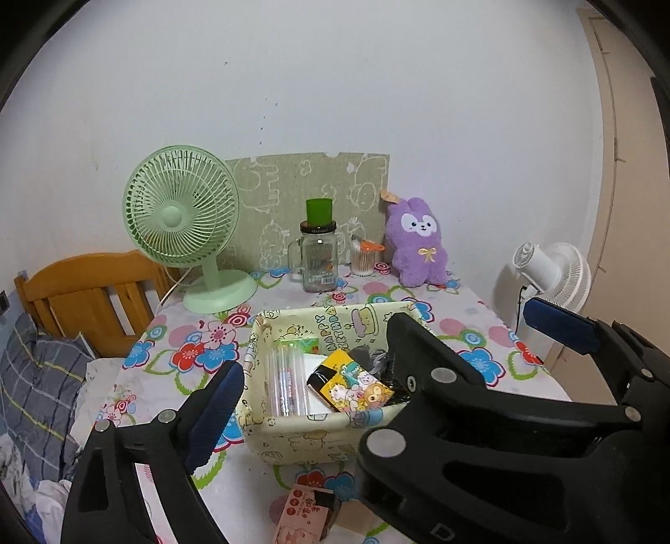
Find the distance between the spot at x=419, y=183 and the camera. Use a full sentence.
The photo places the spot at x=419, y=183 at a depth of 59.1 centimetres.
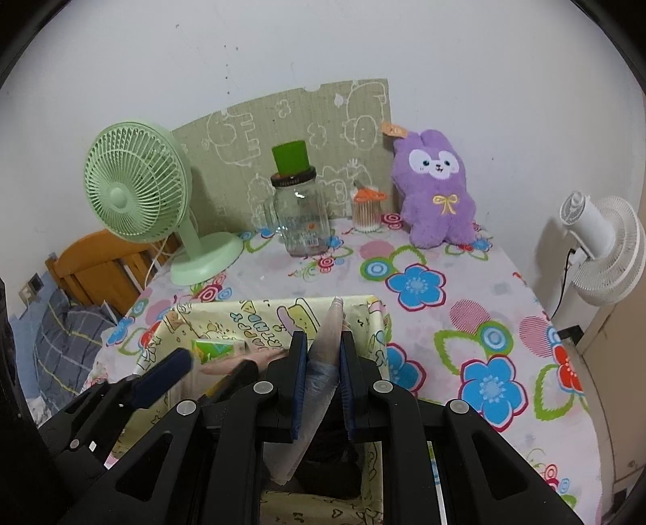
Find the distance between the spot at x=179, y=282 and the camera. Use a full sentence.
The photo places the spot at x=179, y=282 at a depth of 42.5 centimetres.
